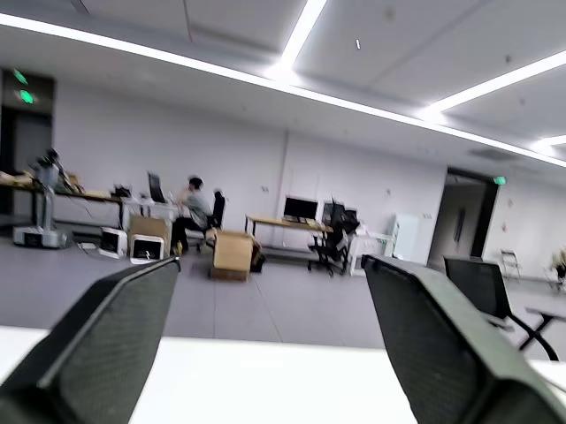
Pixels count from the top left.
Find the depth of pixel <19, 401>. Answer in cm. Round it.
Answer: roughly 4 cm
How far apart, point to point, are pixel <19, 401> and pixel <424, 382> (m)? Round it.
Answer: roughly 0.08 m
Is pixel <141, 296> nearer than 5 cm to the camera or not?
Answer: no
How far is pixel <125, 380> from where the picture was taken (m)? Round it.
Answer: roughly 0.07 m
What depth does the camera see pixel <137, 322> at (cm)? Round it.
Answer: roughly 7 cm
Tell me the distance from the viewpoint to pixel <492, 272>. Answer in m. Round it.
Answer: roughly 1.34 m
